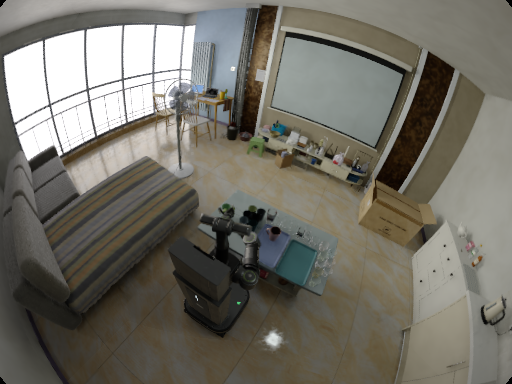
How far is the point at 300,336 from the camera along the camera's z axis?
4.050 ft

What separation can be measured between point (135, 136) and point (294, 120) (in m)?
3.186

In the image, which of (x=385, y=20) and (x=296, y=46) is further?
(x=296, y=46)

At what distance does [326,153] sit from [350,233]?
1.447 meters

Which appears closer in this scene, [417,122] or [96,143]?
[417,122]

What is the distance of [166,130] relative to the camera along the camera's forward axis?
3.378 metres

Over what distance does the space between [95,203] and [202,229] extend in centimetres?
115.1

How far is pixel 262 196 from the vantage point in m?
2.502

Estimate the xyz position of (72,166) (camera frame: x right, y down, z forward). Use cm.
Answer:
(-331.4, -46.0, 227.0)

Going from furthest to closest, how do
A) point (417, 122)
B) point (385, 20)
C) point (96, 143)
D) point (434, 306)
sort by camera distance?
point (96, 143)
point (417, 122)
point (385, 20)
point (434, 306)

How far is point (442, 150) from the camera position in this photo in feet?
6.579

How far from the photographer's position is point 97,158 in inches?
100.42

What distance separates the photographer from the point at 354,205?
105.61 inches

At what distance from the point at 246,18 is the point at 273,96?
5.196 ft

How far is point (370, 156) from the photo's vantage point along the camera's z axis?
280.7 cm

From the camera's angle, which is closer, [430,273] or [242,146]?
[430,273]

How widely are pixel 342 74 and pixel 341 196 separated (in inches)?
75.80

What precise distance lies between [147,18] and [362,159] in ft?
16.616

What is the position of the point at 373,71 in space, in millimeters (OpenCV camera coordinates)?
(1734, -1779, 2031)

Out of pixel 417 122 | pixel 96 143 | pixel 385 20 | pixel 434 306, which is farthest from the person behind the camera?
pixel 96 143

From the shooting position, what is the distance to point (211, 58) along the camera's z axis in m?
3.352

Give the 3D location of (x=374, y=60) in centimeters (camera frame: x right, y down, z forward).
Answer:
(173.5, -192.5, 192.8)

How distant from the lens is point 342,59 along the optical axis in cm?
216.6
